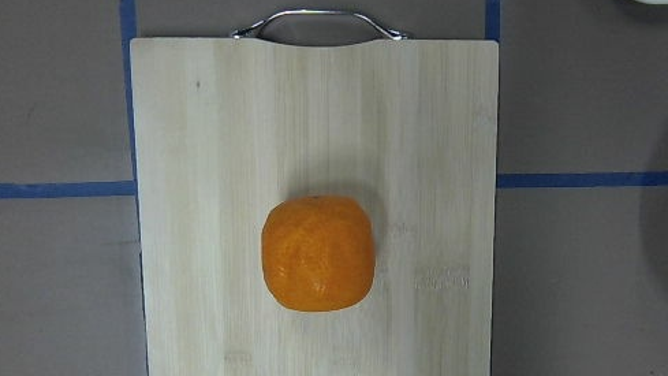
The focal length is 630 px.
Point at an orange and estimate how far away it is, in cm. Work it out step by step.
Position in the image: (318, 246)
Endpoints: (318, 196), (318, 311)
Size in the image = 311 - 196 = 115 px
Actual size ≈ 6.9 cm
Distance = focal length * actual size / size in the image = 630 * 6.9 / 115 = 37.8 cm
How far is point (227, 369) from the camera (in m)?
0.448
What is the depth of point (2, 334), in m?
0.450
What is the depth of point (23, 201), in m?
0.435
